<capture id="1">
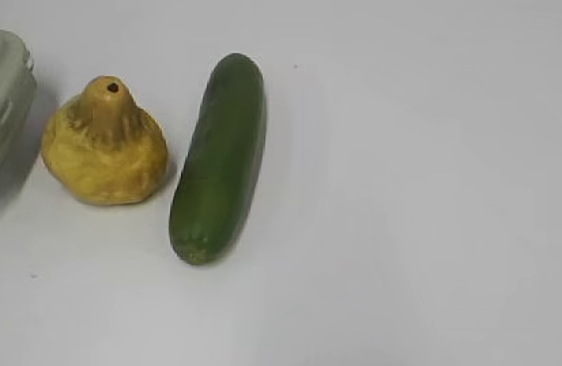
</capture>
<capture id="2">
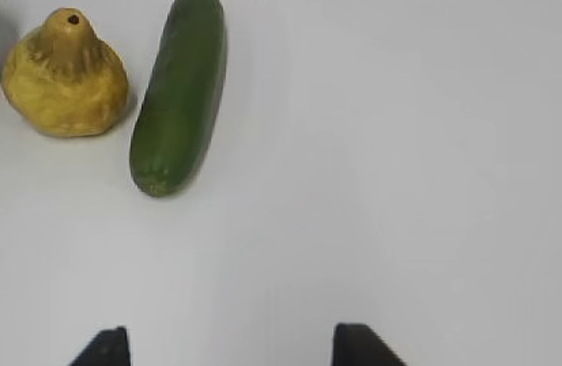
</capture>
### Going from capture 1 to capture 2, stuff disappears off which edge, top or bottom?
top

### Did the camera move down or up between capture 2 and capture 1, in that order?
up

